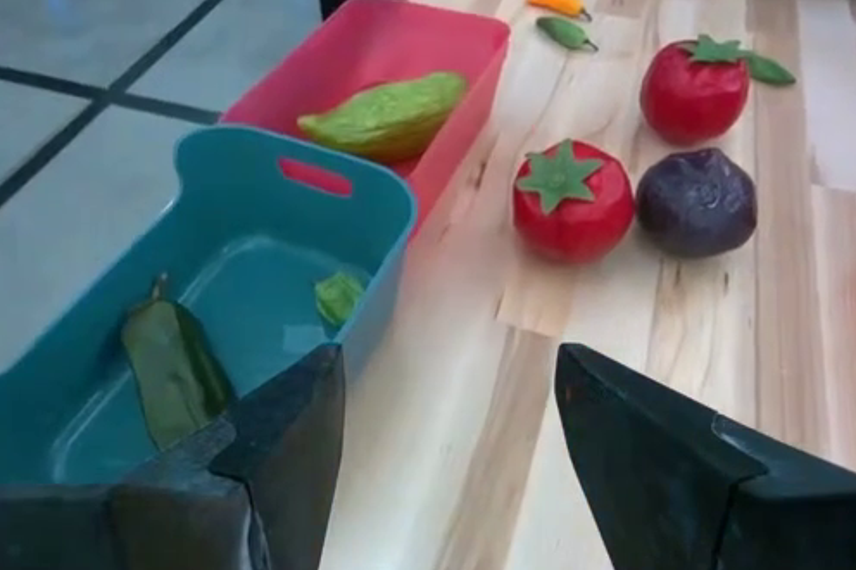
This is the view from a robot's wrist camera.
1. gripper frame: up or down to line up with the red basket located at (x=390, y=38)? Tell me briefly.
Go up.
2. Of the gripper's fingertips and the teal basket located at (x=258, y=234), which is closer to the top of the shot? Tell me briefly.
The teal basket located at (x=258, y=234) is nearer the top of the shot than the gripper's fingertips.
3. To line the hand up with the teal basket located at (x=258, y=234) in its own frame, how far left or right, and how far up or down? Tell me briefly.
Move 9.8 cm to the left and 3.9 cm down.
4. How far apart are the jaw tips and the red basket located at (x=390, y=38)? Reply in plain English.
Straight-line range from the fingertips to the red basket located at (x=390, y=38): 37.9 cm.
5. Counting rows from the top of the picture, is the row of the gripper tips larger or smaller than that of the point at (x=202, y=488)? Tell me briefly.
The row number is smaller for the gripper tips.
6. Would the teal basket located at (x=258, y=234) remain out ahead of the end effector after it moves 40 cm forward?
no
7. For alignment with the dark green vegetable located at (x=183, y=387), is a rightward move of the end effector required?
no
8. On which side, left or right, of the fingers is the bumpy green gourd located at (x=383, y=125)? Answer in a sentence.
The side of the gripper that the bumpy green gourd located at (x=383, y=125) is on is the left.
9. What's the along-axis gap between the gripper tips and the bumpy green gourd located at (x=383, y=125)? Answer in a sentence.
Measured along the approach axis, the fingertips are short of the bumpy green gourd located at (x=383, y=125) by 27.9 cm.
